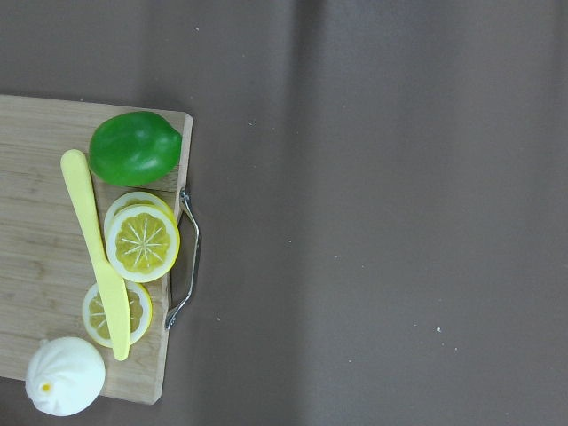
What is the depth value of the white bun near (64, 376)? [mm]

approx. 305 mm

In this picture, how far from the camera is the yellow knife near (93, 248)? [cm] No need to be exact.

approx. 33 cm

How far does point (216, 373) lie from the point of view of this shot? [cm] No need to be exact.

approx. 34 cm

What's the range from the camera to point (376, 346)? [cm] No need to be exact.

approx. 33 cm

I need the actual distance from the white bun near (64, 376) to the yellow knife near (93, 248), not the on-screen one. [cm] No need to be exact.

approx. 10 cm

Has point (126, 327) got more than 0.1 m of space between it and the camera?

yes

